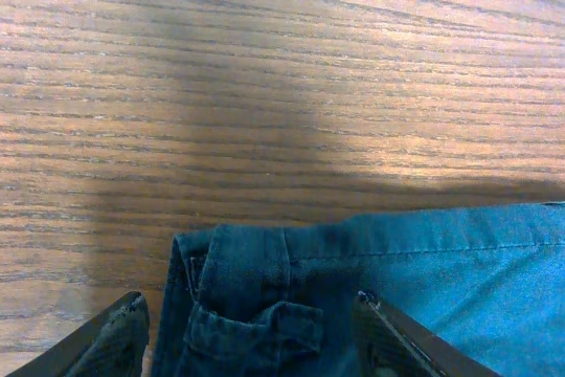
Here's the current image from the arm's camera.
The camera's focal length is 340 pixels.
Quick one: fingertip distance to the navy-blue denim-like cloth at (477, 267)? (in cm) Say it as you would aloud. Nine centimetres.
